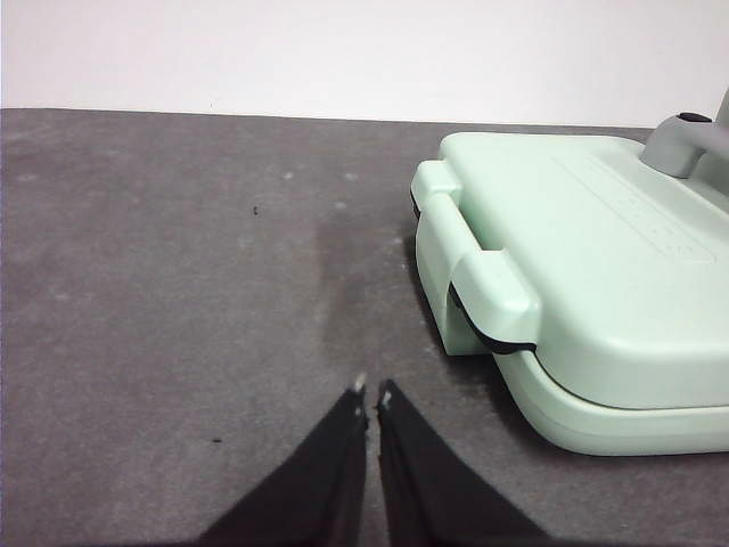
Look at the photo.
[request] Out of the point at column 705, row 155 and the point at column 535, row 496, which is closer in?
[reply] The point at column 535, row 496
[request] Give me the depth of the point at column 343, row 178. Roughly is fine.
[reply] About 53 centimeters
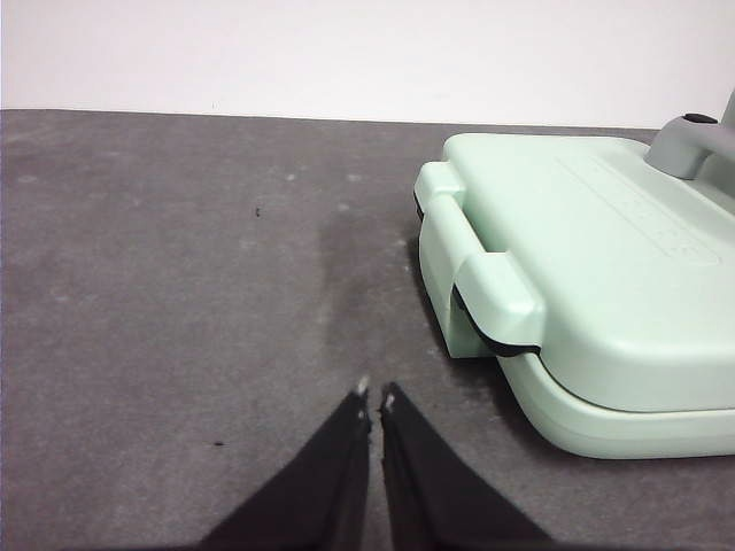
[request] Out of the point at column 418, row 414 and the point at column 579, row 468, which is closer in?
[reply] The point at column 418, row 414
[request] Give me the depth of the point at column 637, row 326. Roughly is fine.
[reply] About 21 centimeters
